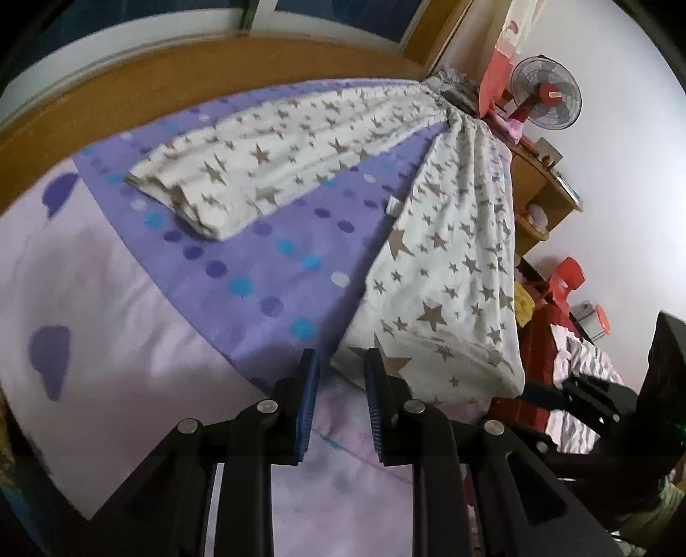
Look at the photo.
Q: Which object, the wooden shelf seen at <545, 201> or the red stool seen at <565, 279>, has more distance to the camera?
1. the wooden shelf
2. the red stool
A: 2
